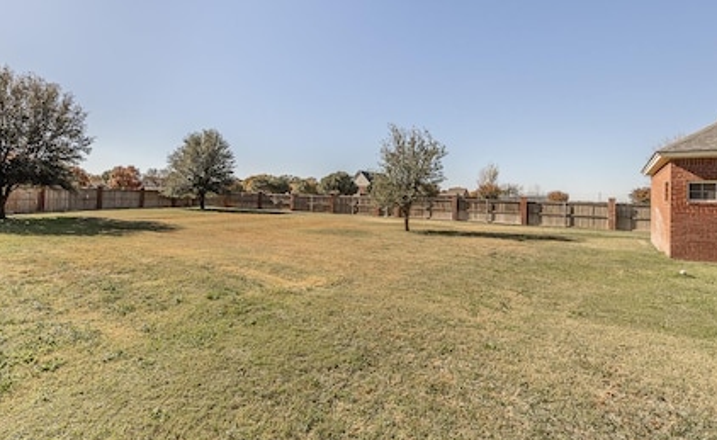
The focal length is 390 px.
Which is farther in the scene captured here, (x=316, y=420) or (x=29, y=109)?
(x=29, y=109)

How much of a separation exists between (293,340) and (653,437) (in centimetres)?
333

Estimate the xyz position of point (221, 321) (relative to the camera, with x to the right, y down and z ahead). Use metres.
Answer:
(-1.93, 1.40, 5.29)

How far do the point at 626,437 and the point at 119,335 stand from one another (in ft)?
16.8

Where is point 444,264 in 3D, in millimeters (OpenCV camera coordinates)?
(2108, 1126, 10781)

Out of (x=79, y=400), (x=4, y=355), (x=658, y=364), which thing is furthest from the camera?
(x=658, y=364)

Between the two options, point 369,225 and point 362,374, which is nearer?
point 362,374

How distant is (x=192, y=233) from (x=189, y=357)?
39.9 ft

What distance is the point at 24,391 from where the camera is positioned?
324 cm

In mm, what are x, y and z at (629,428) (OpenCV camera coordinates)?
(2077, 1632, 3537)

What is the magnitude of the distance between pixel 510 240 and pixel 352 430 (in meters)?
15.8

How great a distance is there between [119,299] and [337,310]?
3493mm

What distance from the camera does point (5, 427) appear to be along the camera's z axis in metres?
2.75

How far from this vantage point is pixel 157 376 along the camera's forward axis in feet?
12.1

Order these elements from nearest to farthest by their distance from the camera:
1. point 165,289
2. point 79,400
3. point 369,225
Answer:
1. point 79,400
2. point 165,289
3. point 369,225

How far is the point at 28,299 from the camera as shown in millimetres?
5568

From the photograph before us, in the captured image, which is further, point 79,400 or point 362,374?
point 362,374

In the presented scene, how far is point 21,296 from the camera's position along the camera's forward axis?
5679 millimetres

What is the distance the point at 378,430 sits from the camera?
3.19 m

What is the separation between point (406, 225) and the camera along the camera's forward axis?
20677 mm

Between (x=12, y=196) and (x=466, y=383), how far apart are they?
95.5 feet

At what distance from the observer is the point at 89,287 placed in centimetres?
642

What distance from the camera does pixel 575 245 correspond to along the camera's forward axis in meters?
16.2
